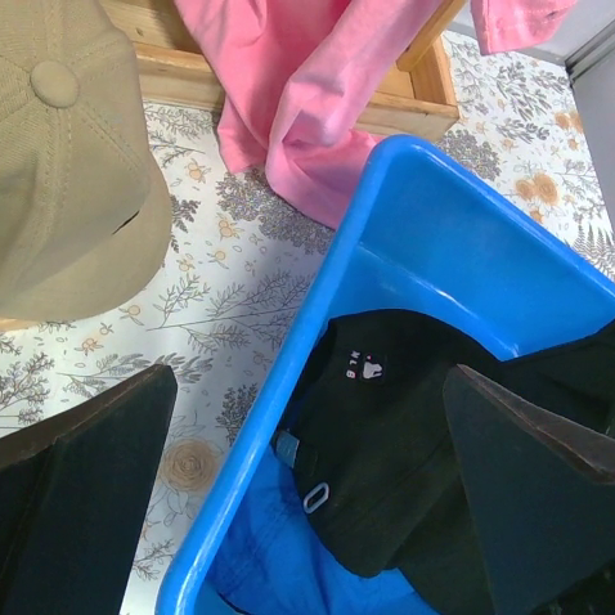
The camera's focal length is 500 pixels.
Q1. To get the tan cap seen at 39,209 more centred, should the arm rotate the camera a bit right?
A1. no

Q2. Were the tan cap seen at 39,209 exchanged with an item placed at the very middle of the picture, in which direction, right or left, would the tan cap seen at 39,209 be carried?
A2. right

